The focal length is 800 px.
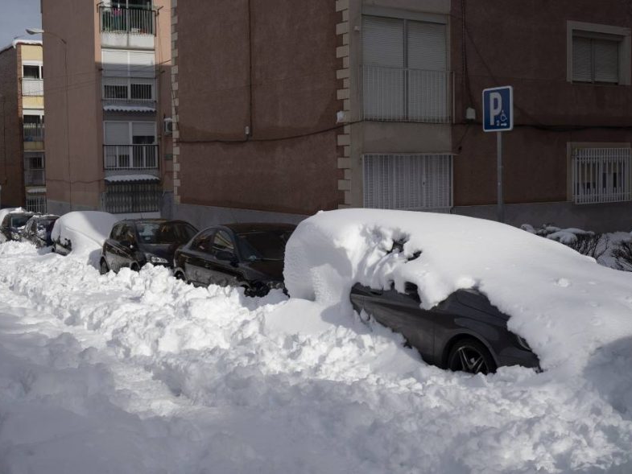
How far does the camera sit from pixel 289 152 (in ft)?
61.2

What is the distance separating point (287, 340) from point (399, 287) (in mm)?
1330

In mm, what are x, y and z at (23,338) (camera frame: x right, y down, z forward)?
(-3388, 1176, 9210)

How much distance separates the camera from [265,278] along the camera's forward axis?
11024mm

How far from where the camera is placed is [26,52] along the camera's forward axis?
50.2 meters

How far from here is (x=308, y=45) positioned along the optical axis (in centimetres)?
1763

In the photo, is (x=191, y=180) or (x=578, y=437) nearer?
(x=578, y=437)

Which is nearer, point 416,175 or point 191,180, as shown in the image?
point 416,175

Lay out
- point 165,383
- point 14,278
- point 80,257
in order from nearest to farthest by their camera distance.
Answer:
point 165,383 < point 14,278 < point 80,257

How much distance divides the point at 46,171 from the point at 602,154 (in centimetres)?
3153

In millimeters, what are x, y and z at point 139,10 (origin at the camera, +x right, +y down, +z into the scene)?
(-7965, -10255, 36019)

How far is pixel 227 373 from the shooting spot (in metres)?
7.17

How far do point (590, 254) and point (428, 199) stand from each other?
5452 millimetres

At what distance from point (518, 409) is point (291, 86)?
13.5 m

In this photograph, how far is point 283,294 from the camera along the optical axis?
1048 cm

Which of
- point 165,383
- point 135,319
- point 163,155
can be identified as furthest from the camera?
point 163,155

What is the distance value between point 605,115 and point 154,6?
23.0 meters

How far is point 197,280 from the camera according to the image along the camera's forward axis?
1274cm

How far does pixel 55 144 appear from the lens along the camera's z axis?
4119cm

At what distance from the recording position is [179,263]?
13.5m

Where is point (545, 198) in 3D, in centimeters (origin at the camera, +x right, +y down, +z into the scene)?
(537, -90, 1893)

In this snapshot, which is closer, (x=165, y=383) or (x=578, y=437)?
(x=578, y=437)

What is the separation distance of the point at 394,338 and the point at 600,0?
49.0ft
